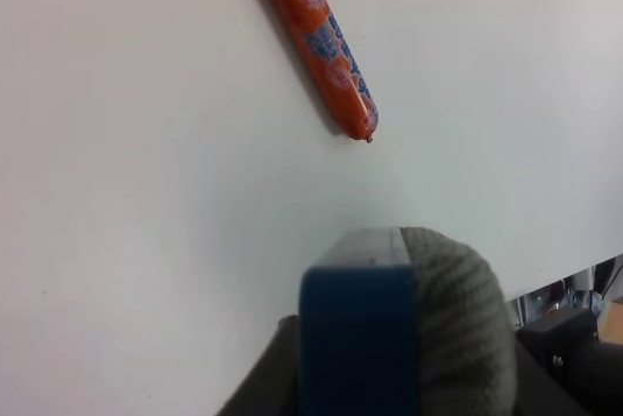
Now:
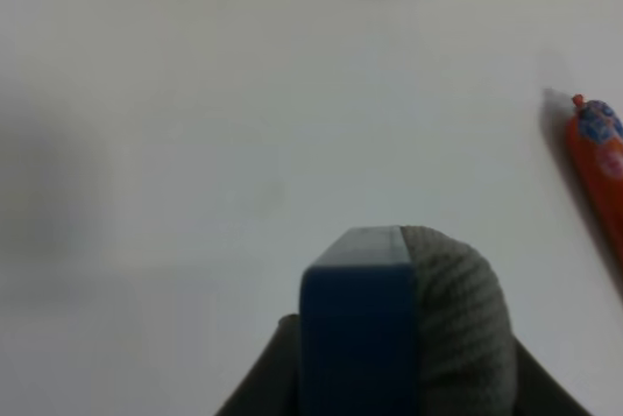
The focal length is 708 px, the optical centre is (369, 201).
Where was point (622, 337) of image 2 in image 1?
[298, 105]
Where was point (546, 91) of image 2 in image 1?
out of view
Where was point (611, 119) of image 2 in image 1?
out of view
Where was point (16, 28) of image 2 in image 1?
out of view
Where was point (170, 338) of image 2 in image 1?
out of view
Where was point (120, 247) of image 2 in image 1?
out of view
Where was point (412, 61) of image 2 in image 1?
out of view
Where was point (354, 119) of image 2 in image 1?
out of view
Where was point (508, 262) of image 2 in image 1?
[179, 19]
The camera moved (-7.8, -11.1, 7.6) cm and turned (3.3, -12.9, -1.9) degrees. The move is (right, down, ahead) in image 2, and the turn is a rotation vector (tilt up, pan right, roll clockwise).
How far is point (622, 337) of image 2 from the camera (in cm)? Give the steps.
Same point in image 1: (298, 105)
Lens distortion: small
Without the rotation = (298, 105) rotated by (-3.3, 12.9, 1.9) degrees = (461, 147)
Disparity in y = 147 - 337 = -190 px
Pixels from centre = 147 - 201 = -54 px
Depth = (focal length × move down - pixels from centre × move ahead) / disparity = (708 × (-11.1) - (-54) × 7.6) / (-190) = (-7858.8 - (-410.4)) / (-190) = -7448.4 / (-190) = 39.2 cm
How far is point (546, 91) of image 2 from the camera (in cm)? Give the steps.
Same point in image 1: out of view, so can't triangulate
Estimated depth ≈ 35.9 cm
